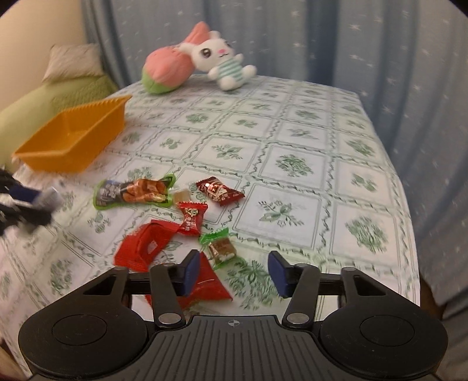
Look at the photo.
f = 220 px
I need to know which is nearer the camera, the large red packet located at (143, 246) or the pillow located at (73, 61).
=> The large red packet.
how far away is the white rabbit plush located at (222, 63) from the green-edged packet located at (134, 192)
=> Around 41.5 cm.
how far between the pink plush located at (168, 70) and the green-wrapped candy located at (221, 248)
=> Around 46.3 cm.
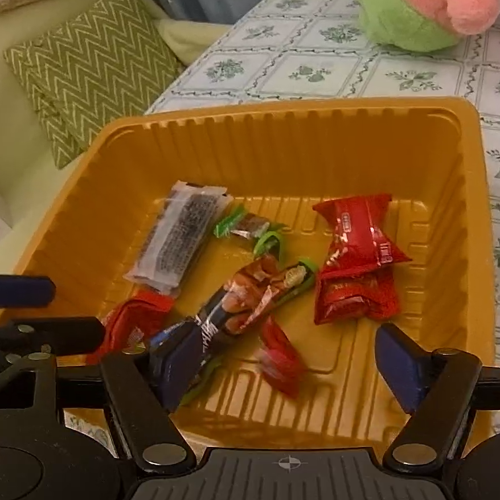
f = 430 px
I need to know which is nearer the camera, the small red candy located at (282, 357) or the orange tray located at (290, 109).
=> The small red candy.
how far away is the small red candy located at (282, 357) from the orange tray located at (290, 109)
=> Around 14.8 cm.
